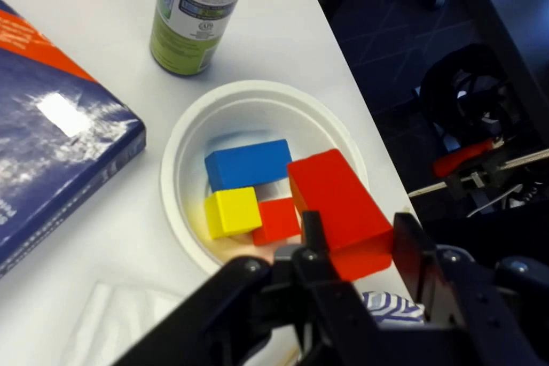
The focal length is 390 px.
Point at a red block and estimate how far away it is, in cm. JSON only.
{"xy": [330, 193], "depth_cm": 18.0}
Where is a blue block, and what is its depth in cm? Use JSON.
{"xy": [247, 166], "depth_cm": 28.7}
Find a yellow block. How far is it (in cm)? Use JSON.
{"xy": [233, 215], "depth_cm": 26.6}
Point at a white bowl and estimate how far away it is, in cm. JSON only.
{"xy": [254, 111], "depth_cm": 29.1}
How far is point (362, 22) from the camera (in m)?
1.46
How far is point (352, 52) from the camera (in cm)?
140.2
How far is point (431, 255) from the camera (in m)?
0.13
